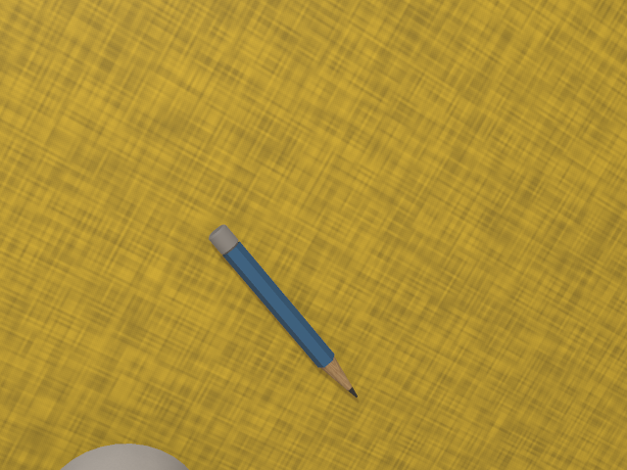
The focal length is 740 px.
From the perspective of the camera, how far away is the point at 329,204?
0.358m

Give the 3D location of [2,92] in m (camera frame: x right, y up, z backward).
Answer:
(-0.136, 0.063, -0.324)

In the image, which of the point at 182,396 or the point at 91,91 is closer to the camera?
the point at 91,91

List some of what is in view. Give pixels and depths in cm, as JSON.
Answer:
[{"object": "pencil", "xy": [278, 304], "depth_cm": 35.3}]

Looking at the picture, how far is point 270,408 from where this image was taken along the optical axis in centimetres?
37.2

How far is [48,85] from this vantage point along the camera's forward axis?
326 mm

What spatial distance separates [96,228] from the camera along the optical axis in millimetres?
341

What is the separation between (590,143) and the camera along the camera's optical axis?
1.235ft

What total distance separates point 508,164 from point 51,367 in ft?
0.796

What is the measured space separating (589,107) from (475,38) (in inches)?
2.72

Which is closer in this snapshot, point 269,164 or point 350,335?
point 269,164

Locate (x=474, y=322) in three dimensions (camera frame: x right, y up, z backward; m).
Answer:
(0.083, -0.045, -0.383)

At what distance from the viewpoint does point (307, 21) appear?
1.119ft

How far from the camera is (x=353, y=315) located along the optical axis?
0.371 metres

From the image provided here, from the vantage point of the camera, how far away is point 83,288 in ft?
1.132

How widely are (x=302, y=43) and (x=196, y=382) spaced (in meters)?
0.170

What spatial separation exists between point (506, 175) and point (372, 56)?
9.0cm
